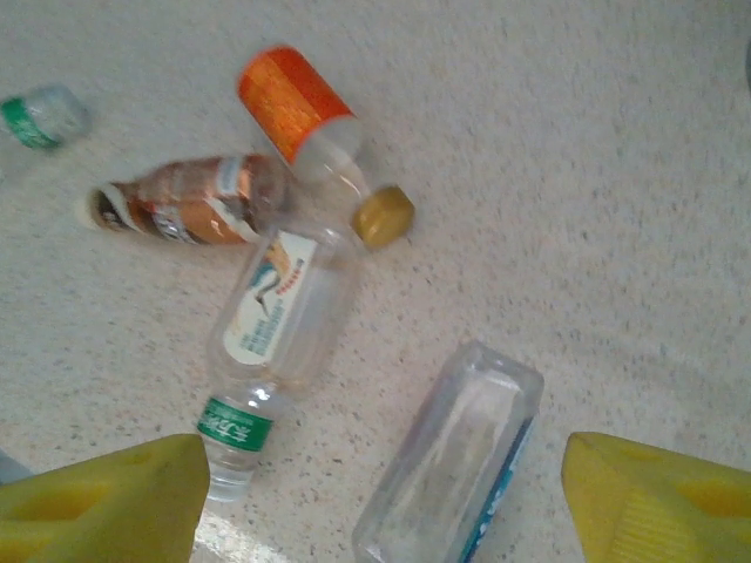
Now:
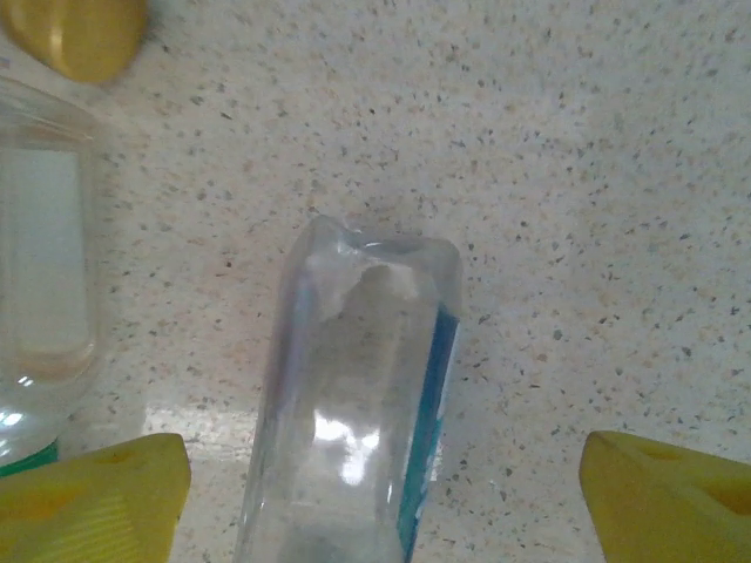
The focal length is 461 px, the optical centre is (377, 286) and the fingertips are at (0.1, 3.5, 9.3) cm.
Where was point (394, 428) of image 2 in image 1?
[471, 503]
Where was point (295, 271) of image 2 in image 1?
[443, 373]
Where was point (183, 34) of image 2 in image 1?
[420, 237]
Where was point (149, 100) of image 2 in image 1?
[390, 262]
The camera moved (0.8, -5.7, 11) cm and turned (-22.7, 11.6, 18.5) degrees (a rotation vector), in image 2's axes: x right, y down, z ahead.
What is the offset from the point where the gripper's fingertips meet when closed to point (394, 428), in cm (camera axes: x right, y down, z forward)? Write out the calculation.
In image 1: (471, 503)
Lens distortion: small
Corrected for the turn = (471, 503) rotated by (22.7, -11.6, -18.5) degrees = (402, 284)
Shift in y = 284 − 428 = -144 px
Pixels from centre = 284 − 286 = -2 px
Depth = (focal length × move down − pixels from centre × move ahead) / shift = (461 × (-5.7) − (-2) × 11) / (-144) = (-2627.7 − (-22)) / (-144) = -2605.7 / (-144) = 18.1 cm
Right of the camera = (x − centre x) × depth / focal length = (394 − 377) × 18.1 / 461 = 0.7 cm
Down from the camera = (y − centre y) × depth / focal length = (428 − 286) × 18.1 / 461 = 5.6 cm
Offset = (right, down, depth) − fingertips = (0.7, 5.6, 18.1) − (0.1, 3.5, 9.3) = (0.6, 2.1, 8.8) cm
Would closing now pinch that exact spot? no
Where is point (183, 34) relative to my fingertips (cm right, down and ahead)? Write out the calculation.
In image 1: (420, 237)
Lens distortion: small
Corrected for the turn = (420, 237) rotated by (22.7, -11.6, -18.5) degrees = (273, 38)
Shift in x = 273 − 183 = 90 px
Pixels from centre = 273 − 377 = -104 px
Depth = (focal length × move right − pixels from centre × move ahead) / shift = (461 × 0.8 − (-104) × 11) / 90 = (368.8 − (-1144)) / 90 = 1512.8 / 90 = 16.8 cm
Right of the camera ≈ -7.2 cm
Down from the camera ≈ -9.3 cm
Offset = (right, down, depth) − fingertips = (-7.2, -9.3, 16.8) − (0.1, 3.5, 9.3) = (-7.3, -12.8, 7.5) cm
Would closing now pinch that exact spot? no
